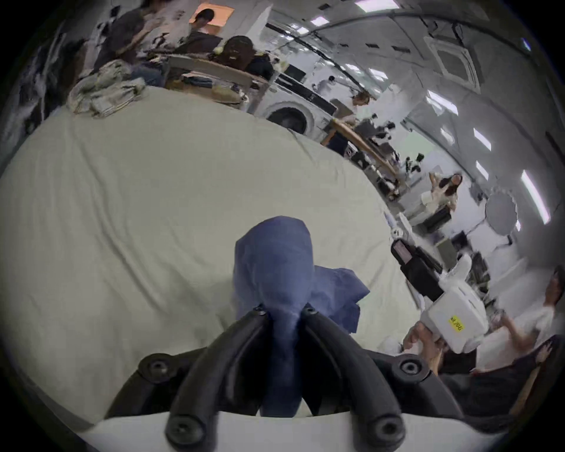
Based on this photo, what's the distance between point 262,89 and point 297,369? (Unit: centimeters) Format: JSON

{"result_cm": 147.5}

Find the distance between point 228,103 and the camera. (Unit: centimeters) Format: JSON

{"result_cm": 110.5}

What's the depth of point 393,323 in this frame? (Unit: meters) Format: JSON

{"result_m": 0.389}

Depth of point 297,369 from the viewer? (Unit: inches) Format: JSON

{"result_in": 2.8}

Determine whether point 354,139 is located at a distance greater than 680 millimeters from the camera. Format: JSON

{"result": true}

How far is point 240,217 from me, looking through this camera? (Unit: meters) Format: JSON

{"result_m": 0.330}

